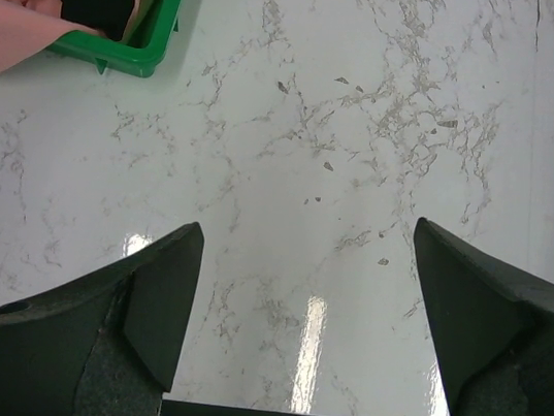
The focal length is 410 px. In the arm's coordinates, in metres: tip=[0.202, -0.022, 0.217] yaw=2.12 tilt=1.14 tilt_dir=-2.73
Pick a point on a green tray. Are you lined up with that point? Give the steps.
Green tray: pixel (136, 57)
Going straight down, the gripper lands at: (239, 260)
Offset right in the picture ≈ -0.088 m
Offset up in the picture ≈ 0.140 m
Picture right, in the arm's axes = (cos(yaw), sin(yaw)) = (cos(2.12), sin(2.12)) = (-0.522, 0.853)
Picture up, in the arm's axes = (-sin(yaw), cos(yaw)) = (-0.853, -0.522)
Move = offset right * picture right + offset up * picture up = -0.088 * (-0.522, 0.853) + 0.140 * (-0.853, -0.522) = (-0.073, -0.148) m
Target = tip + move = (0.202, -0.022) + (-0.073, -0.148) = (0.129, -0.170) m
Length of the move = sqrt((-0.073)^2 + (-0.148)^2) = 0.165 m
Lined up (within 0.02 m)? 0.165 >= 0.02, so no
